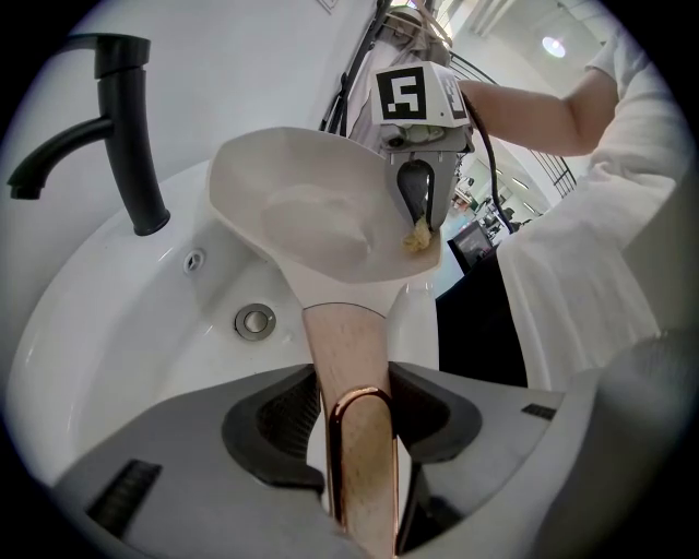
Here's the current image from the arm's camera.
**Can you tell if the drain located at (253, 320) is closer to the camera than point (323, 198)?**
Yes.

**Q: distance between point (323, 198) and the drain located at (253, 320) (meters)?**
Approx. 0.236 meters.

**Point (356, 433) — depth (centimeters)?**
Approx. 6.2 centimeters.

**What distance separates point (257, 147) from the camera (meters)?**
Approx. 0.176 meters.

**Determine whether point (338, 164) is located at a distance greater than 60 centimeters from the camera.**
No.

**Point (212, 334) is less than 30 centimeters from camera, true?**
Yes.

